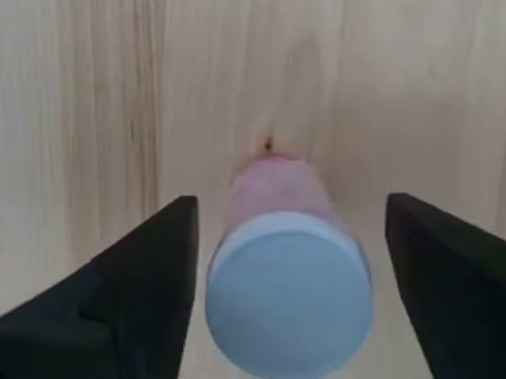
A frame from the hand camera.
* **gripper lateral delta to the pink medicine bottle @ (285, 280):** left 0.5 cm
